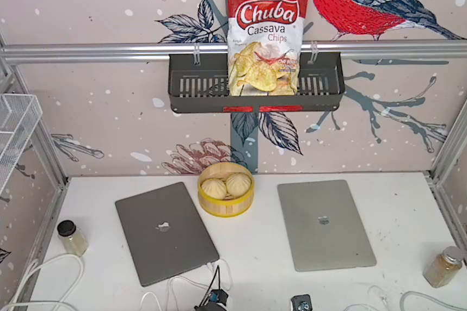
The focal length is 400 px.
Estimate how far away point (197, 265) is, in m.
1.02
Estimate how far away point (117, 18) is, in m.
0.92
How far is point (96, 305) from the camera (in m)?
0.95
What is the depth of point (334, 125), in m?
1.18
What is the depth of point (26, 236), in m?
1.15
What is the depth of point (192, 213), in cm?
113.5
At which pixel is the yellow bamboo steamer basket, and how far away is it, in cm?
(226, 189), 113.1 cm
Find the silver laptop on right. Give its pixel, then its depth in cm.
(324, 226), 109.1 cm
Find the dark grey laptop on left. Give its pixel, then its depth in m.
(166, 237), 1.080 m
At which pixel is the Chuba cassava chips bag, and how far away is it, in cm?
(265, 18), 86.5 cm
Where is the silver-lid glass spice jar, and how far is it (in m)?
(443, 267), 0.927 m
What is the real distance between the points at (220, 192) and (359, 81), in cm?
47.9
